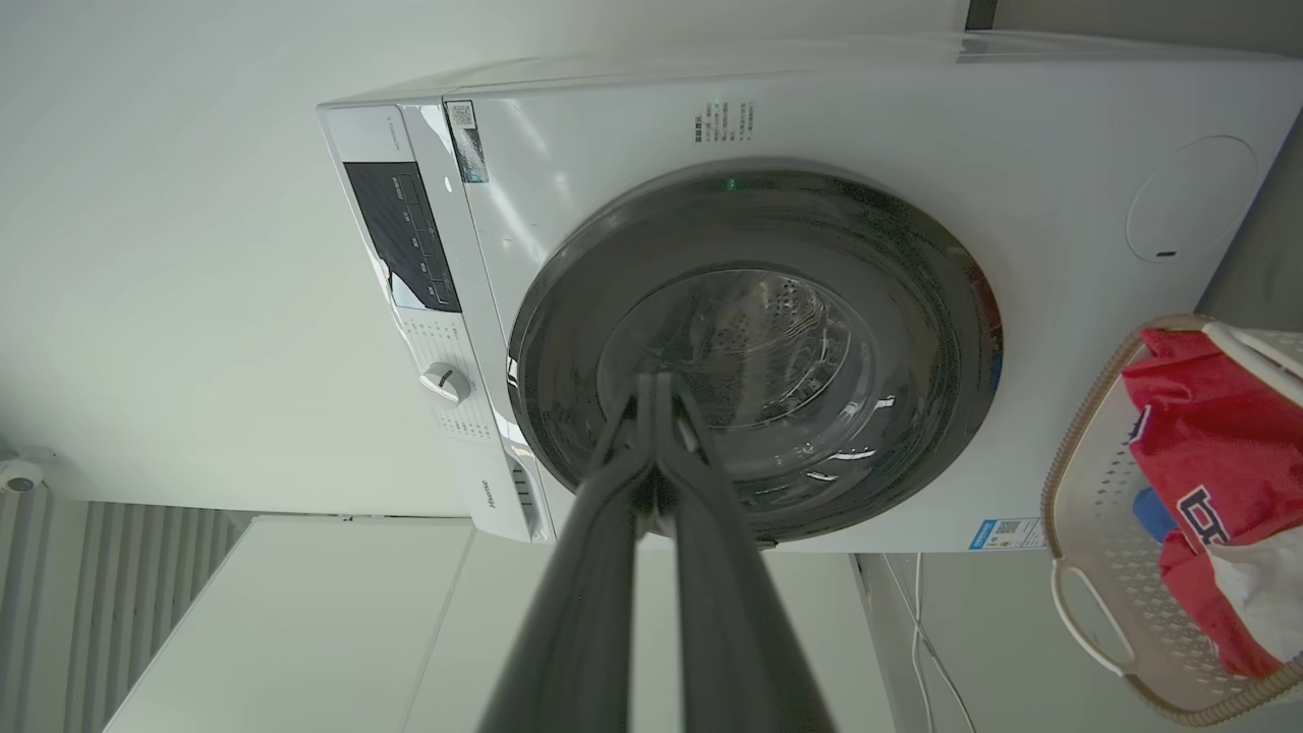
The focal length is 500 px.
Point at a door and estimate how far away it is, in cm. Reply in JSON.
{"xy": [753, 355], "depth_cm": 57.8}
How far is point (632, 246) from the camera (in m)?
0.41
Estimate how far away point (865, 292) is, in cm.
44.4
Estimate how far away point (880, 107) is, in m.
0.38
